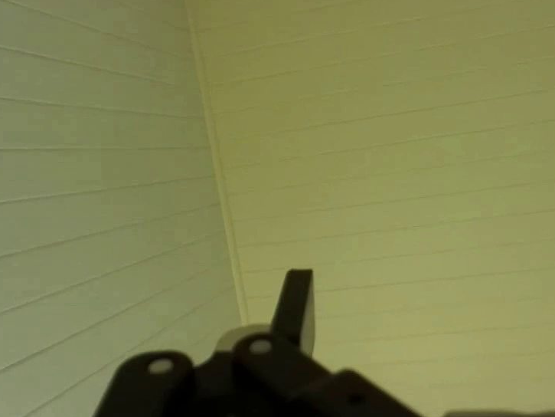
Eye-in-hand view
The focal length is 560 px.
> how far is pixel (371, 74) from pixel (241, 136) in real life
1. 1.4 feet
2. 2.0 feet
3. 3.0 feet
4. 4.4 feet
1
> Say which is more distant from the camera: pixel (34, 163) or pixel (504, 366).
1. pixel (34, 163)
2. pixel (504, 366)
2
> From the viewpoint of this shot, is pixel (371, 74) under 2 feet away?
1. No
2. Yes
1
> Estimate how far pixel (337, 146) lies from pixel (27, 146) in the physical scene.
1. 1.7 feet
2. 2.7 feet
2
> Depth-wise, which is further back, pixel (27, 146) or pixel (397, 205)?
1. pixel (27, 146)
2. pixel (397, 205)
2
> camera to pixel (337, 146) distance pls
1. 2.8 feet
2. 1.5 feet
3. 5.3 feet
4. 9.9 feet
3
